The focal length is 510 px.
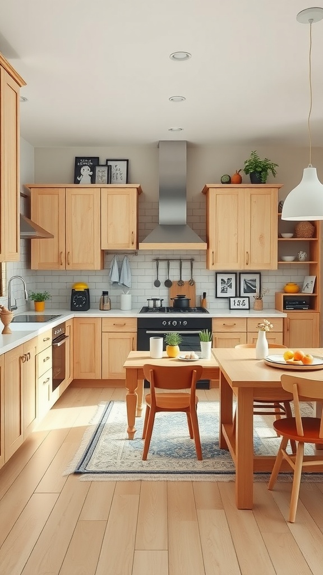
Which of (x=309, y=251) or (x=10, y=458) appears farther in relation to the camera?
(x=309, y=251)

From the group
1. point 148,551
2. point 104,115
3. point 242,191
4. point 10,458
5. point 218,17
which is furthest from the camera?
point 242,191

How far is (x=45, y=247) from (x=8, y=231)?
2425 millimetres

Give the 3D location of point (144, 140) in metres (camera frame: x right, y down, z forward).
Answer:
(-0.20, -1.74, 6.10)

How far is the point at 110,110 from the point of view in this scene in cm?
492

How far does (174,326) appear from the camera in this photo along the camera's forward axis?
5.88 meters

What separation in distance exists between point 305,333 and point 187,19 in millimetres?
3952

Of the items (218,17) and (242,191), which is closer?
(218,17)

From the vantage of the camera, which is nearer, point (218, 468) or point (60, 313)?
point (218, 468)

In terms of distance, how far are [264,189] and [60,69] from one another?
2969 mm

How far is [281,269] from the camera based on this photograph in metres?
6.50

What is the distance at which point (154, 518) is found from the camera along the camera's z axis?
2916 mm

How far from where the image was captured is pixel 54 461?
380 cm

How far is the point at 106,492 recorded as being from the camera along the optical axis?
3266 mm

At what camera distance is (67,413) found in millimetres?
5066

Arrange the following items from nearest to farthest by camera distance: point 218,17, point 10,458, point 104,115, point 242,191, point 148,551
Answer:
point 148,551, point 218,17, point 10,458, point 104,115, point 242,191

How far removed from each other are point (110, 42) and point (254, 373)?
2388 mm

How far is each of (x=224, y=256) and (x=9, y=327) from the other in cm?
288

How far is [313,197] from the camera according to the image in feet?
10.4

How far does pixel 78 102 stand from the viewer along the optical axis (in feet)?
15.4

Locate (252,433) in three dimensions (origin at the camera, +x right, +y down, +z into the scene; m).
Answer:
(0.54, 0.87, 3.08)

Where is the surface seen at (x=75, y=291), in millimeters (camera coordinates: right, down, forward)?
(-1043, 51, 6270)

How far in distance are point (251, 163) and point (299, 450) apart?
13.0 feet
